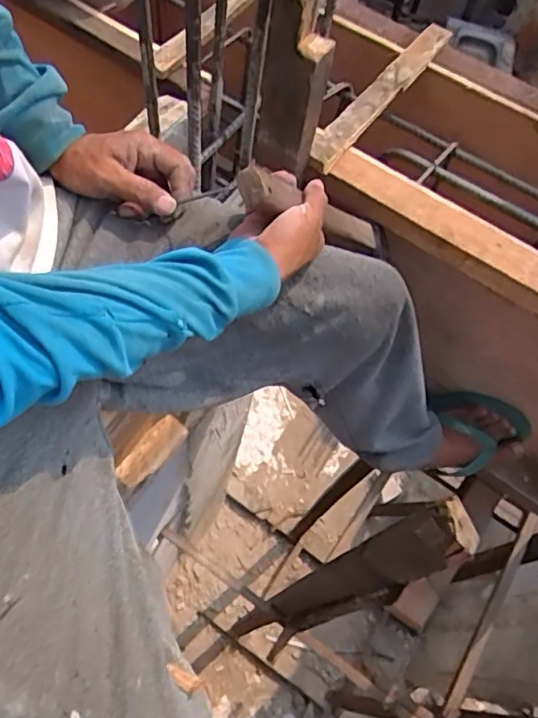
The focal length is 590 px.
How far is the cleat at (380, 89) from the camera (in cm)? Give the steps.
Edge pixels: (441, 27), (314, 161)
Real span ≈ 24.4 cm
Span in the image = √((441 − 314)² + (161 − 27)²) = 185 px
Depth = focal length × real span ÷ span in the image = 590 × 24.4 ÷ 185 = 77.8 cm
